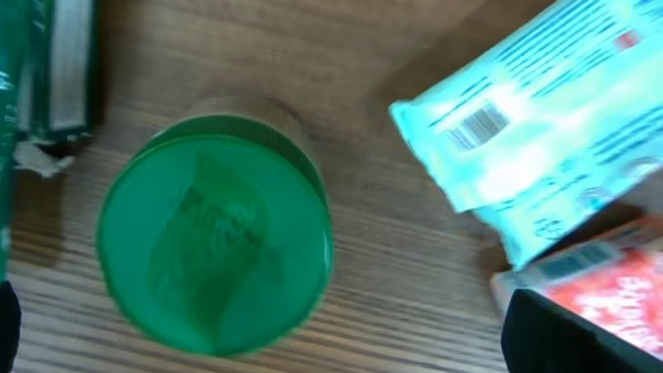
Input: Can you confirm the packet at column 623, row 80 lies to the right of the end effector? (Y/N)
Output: Y
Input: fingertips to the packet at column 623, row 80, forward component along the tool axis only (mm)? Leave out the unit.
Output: 94
